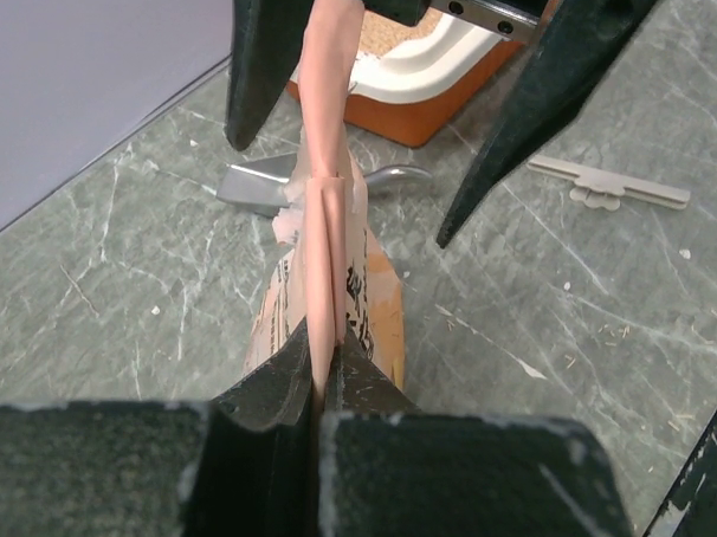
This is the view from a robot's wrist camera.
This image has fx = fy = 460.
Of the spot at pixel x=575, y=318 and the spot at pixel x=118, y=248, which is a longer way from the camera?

The spot at pixel x=118, y=248.

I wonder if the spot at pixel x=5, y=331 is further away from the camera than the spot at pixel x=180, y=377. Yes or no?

Yes.

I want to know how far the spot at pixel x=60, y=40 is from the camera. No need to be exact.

Approx. 55cm.

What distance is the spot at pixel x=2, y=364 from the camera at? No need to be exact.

Approx. 47cm.

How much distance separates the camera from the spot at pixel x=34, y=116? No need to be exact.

Approx. 57cm.

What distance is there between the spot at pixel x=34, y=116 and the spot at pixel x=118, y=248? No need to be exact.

Approx. 22cm.

